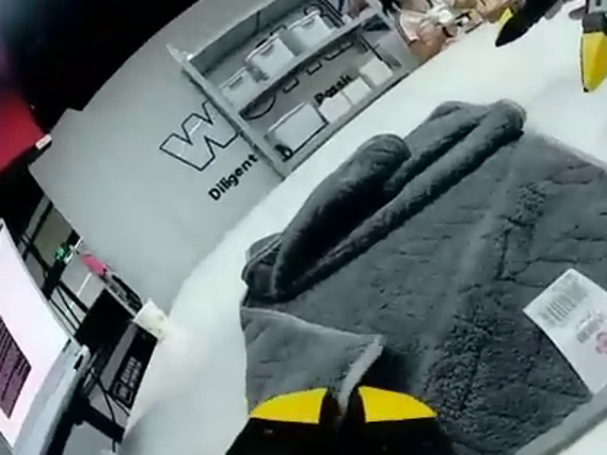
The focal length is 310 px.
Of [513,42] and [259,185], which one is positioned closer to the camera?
[513,42]

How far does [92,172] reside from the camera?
2348 mm

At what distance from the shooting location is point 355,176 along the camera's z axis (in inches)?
10.50

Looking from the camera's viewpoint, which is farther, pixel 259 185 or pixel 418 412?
pixel 259 185

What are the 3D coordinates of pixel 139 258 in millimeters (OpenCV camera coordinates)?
(-1507, 247, 2511)

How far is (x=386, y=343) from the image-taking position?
15.2 centimetres

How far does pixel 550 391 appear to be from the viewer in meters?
0.068

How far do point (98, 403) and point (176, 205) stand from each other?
1781 mm

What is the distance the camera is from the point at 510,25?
22.4 centimetres

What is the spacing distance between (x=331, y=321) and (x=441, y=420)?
0.118 meters

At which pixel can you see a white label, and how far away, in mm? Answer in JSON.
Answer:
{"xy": [582, 326], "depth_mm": 73}

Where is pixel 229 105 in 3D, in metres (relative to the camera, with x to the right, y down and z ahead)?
(-0.530, -0.853, 1.991)

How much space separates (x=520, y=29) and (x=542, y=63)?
0.351ft

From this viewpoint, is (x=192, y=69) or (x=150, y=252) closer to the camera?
(x=192, y=69)

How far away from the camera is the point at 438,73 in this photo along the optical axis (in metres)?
0.682

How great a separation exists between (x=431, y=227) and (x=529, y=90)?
232mm

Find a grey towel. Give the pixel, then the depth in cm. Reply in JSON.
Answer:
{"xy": [507, 253], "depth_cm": 13.2}

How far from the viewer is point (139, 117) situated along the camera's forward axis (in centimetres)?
244.2

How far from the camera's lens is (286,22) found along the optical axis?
253.1 centimetres
